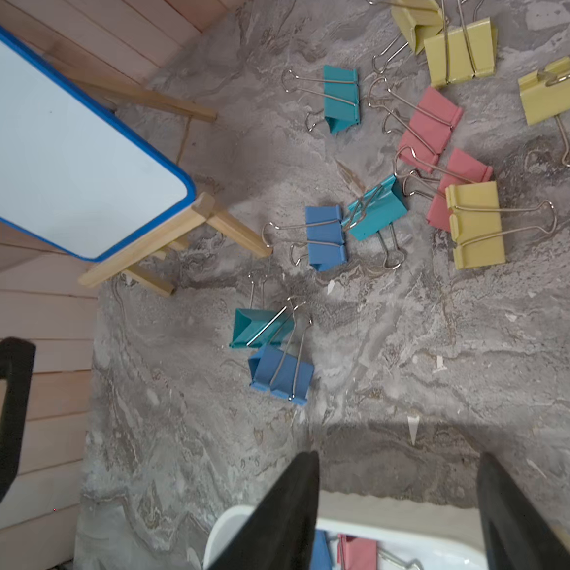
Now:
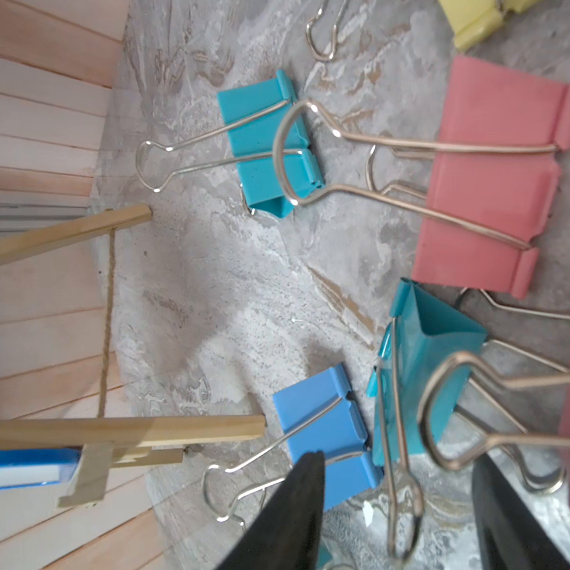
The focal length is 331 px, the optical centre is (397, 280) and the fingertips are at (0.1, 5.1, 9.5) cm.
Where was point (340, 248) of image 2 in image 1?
[358, 153]
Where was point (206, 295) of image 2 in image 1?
[250, 174]
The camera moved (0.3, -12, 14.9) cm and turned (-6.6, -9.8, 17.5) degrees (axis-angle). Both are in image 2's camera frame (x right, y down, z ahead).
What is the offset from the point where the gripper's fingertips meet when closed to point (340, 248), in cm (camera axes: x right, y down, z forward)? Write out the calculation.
Match in image 1: (358, 153)
Lens distortion: small, but non-square pixels can throw off triangulation
Depth by eye ≈ 14.2 cm
Right of the camera = (x - centre x) * depth / focal length = (340 - 397) * 14.2 / 331 = -2.4 cm
Down from the camera = (y - centre y) * depth / focal length = (248 - 280) * 14.2 / 331 = -1.4 cm
From the fingertips = (right, down, depth) - fingertips = (-2.4, -1.4, 14.2) - (0.1, 5.1, 9.5) = (-2.5, -6.5, 4.7) cm
If I closed now, would that point be between the fingertips? no
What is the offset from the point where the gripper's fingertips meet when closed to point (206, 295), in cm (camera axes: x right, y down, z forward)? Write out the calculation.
Match in image 1: (250, 174)
Lens distortion: small, but non-square pixels can throw off triangulation
Depth by eye ≈ 24.0 cm
Right of the camera = (x - centre x) * depth / focal length = (206 - 397) * 24.0 / 331 = -13.8 cm
Down from the camera = (y - centre y) * depth / focal length = (295 - 280) * 24.0 / 331 = 1.1 cm
From the fingertips = (right, down, depth) - fingertips = (-13.8, 1.1, 24.0) - (0.1, 5.1, 9.5) = (-13.9, -4.0, 14.5) cm
If I closed now, would that point be between the fingertips? no
